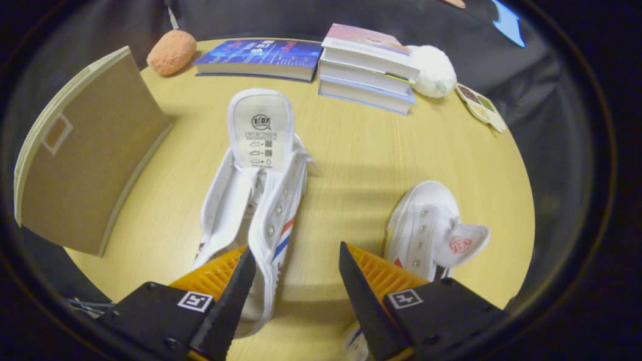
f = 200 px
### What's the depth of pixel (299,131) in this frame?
Pixel (299,131) lies at roughly 26.3cm from the camera.

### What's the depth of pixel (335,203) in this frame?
Pixel (335,203) lies at roughly 21.8cm from the camera.

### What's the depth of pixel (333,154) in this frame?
Pixel (333,154) lies at roughly 25.1cm from the camera.

